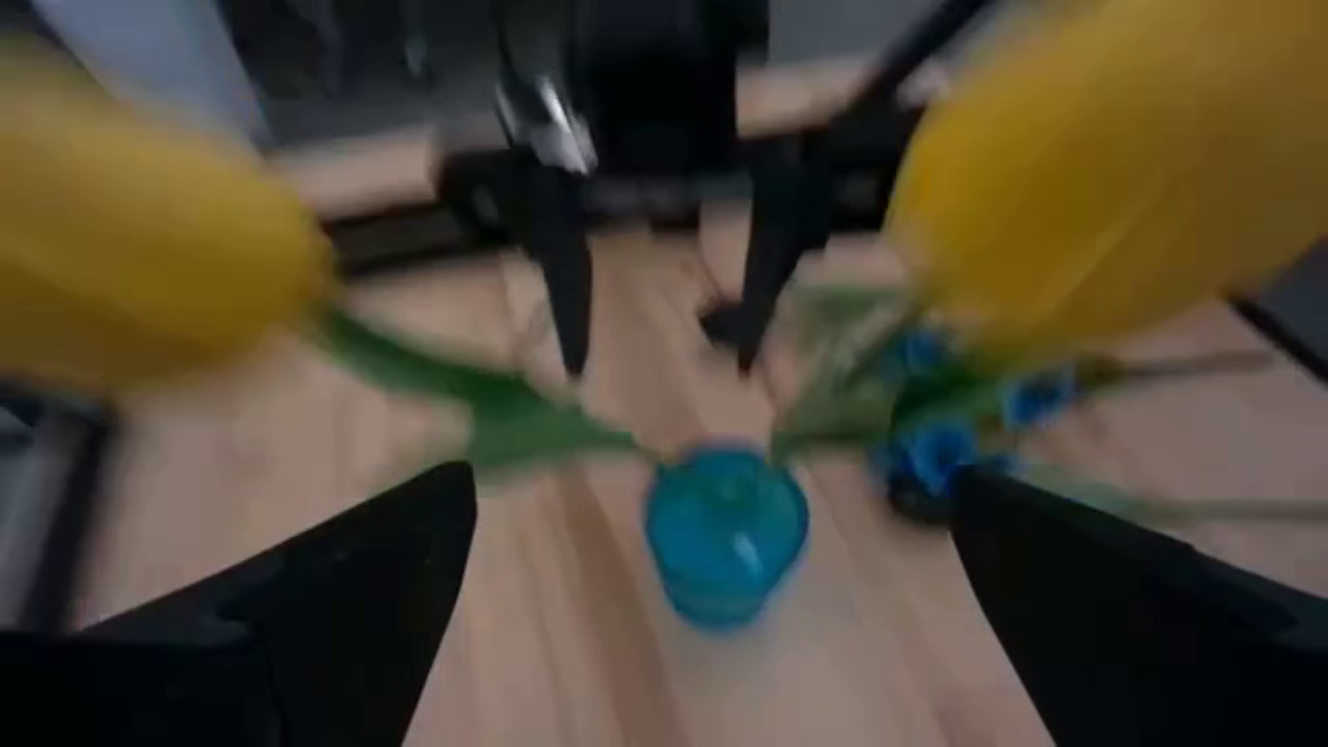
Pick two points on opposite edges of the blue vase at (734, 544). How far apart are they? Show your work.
Physical size: about 6.5 cm
Opposite edges: (651, 488), (782, 576)
Apparent size = sqrt((782 - 651)^2 + (576 - 488)^2) = 158 px
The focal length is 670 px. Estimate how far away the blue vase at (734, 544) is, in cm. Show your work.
Distance from the camera = focal length * physical size / apparent size = 670 * 6.5 / 158 = 27.6 cm
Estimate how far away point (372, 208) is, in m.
0.516
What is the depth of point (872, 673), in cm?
31.4
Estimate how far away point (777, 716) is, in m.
0.303
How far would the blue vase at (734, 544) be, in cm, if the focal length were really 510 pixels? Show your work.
Distance from the camera = focal length * physical size / apparent size = 510 * 6.5 / 158 = 21.0 cm
